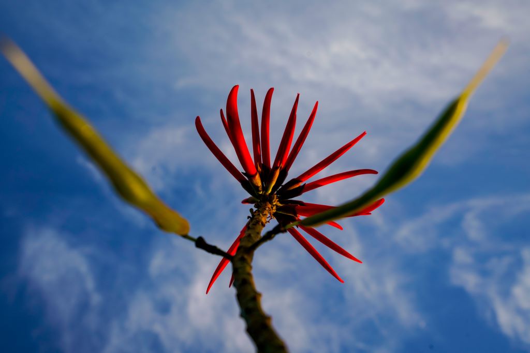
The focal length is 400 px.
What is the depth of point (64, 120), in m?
0.119
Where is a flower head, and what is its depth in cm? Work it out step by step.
Position in the image: (276, 174)
Edge pixels: (228, 94), (341, 280)
Size in pixels = sqrt((341 - 228)^2 + (280 - 94)^2) = 218 px
Real size ≈ 15.1 cm
Depth = focal length * real size / size in pixels = 400 * 15.1 / 218 = 27.7 cm
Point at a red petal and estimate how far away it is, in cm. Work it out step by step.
Position in the image: (238, 132)
Edge pixels: (232, 89), (248, 173)
Size in pixels = sqrt((248 - 232)^2 + (173 - 89)^2) = 86 px
Real size ≈ 5.6 cm
Depth = focal length * real size / size in pixels = 400 * 5.6 / 86 = 26.0 cm
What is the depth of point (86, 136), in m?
0.120
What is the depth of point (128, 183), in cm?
12.9
